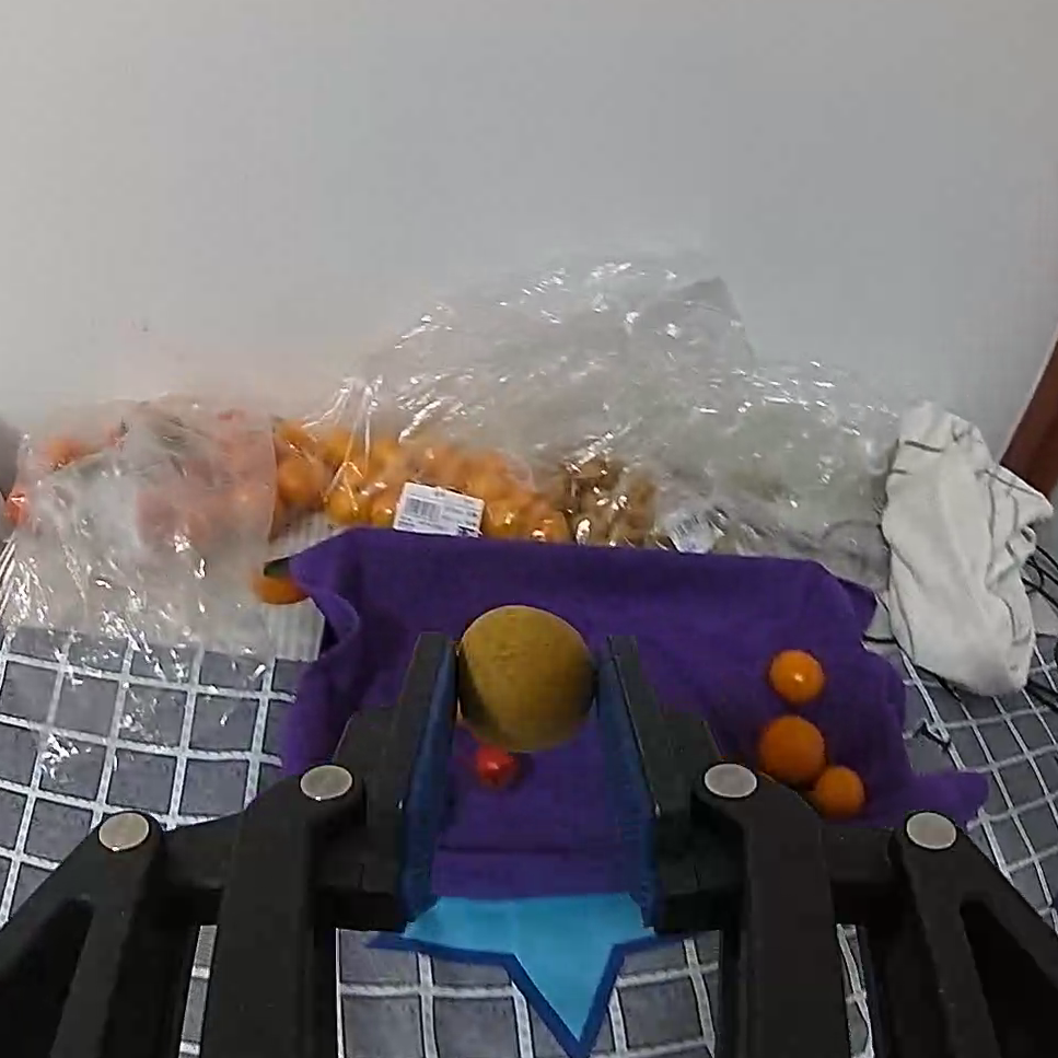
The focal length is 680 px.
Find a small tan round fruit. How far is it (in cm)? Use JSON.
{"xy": [525, 678], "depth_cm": 11.2}
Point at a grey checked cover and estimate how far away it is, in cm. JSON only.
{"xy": [21, 737], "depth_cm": 27.6}
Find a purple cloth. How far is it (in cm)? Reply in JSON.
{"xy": [708, 619], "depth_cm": 43.3}
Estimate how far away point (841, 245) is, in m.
0.480
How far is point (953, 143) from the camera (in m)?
0.425
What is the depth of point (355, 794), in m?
0.075
